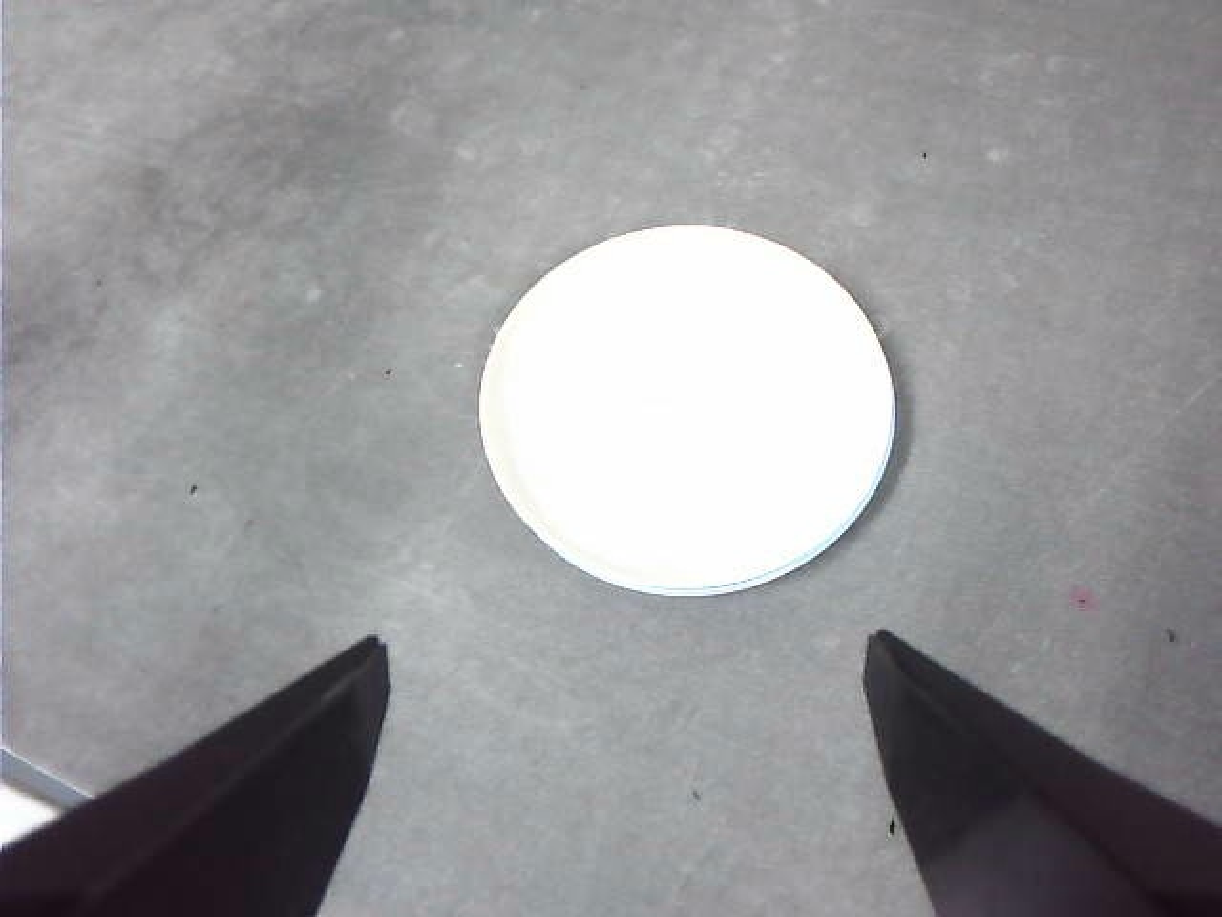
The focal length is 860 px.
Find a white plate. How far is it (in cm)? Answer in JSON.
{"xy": [690, 400], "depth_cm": 45.6}
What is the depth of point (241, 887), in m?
0.085
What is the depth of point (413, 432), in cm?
47.2
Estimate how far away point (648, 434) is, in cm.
44.9
